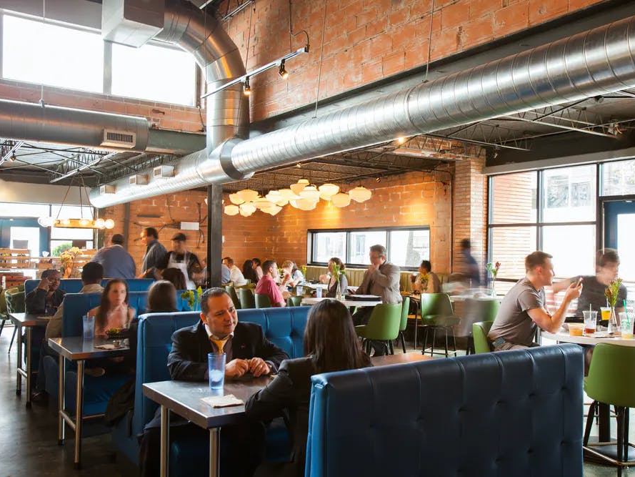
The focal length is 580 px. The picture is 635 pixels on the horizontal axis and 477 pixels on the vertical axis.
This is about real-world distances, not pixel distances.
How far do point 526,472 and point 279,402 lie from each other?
39.6 inches

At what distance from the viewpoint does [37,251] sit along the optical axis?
14069 millimetres

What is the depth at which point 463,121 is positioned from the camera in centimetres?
443

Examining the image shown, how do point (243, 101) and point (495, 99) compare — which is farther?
point (243, 101)

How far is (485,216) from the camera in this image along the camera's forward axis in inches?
424

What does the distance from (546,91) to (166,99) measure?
722 centimetres

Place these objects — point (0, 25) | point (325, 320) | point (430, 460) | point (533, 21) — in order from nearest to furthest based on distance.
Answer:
point (430, 460) → point (325, 320) → point (533, 21) → point (0, 25)

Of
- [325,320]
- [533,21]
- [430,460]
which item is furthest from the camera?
[533,21]

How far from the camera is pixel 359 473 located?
1.85m

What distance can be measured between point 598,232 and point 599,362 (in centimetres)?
606

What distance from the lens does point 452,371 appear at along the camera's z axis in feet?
6.86

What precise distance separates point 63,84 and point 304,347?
7.73m

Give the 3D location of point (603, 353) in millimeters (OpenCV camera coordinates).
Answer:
(1814, 728, 3683)

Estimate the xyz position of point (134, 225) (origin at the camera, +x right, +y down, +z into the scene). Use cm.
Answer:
(-452, -32, 1444)

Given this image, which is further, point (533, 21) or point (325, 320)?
point (533, 21)

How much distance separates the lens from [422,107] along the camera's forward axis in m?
4.54

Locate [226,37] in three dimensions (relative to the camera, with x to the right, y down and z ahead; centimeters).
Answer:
(-114, -250, 727)

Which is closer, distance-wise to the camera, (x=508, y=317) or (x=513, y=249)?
(x=508, y=317)

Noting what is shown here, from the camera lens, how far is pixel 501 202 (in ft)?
34.9

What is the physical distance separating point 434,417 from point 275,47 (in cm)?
625

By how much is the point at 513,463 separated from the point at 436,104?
9.42 ft

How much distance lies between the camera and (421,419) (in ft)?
6.53

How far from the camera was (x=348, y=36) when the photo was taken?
241 inches
